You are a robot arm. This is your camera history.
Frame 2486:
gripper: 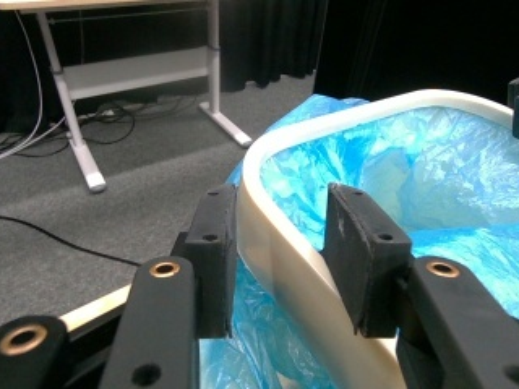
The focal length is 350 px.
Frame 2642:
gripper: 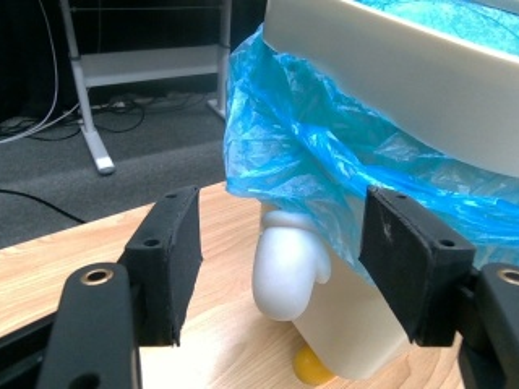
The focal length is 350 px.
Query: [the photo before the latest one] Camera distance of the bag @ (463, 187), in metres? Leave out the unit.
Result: 0.18
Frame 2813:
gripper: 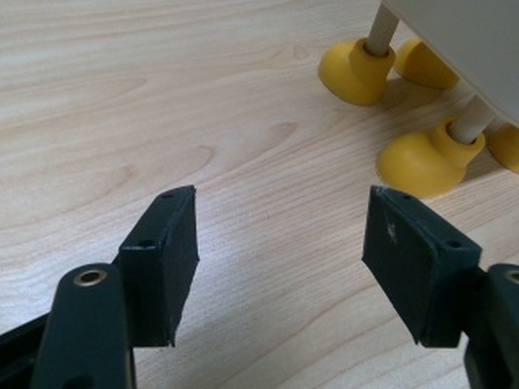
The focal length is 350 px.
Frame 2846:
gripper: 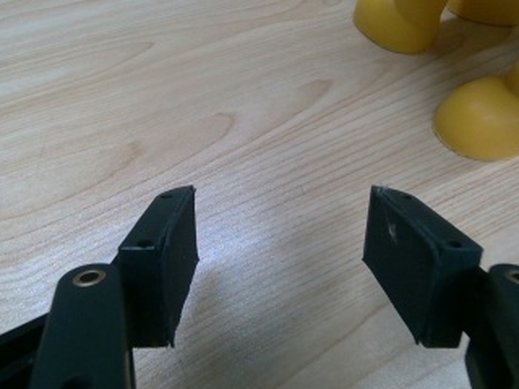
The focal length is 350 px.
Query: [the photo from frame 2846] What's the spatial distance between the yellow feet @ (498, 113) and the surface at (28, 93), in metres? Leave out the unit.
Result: 0.20
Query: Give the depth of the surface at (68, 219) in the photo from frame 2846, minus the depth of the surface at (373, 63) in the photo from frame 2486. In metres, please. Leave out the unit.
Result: -1.22
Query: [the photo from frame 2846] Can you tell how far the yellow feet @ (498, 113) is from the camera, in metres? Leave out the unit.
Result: 0.14
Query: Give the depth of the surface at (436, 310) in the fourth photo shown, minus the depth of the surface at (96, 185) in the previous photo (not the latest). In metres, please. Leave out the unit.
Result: -0.09
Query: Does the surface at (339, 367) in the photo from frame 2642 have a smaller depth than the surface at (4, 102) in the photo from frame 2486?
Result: yes
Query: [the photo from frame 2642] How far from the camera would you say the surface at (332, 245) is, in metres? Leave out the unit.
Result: 0.15
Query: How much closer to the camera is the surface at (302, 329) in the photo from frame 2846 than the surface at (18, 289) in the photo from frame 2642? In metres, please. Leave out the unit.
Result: 0.25
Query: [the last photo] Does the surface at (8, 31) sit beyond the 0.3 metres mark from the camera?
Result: no
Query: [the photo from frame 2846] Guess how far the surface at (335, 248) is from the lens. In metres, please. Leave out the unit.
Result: 0.13
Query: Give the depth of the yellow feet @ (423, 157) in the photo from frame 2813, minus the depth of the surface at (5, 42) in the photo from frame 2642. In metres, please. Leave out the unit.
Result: -1.37
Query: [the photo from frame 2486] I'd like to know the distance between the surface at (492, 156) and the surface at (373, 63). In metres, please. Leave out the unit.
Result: 1.29
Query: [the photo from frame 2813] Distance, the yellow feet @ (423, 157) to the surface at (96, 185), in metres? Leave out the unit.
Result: 0.16
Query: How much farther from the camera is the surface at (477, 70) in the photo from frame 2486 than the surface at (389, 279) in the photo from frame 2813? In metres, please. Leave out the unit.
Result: 0.99
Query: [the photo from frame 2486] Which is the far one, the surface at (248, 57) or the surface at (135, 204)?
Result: surface at (248, 57)
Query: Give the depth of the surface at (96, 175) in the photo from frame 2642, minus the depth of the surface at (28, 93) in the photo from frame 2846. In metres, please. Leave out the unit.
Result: 1.34
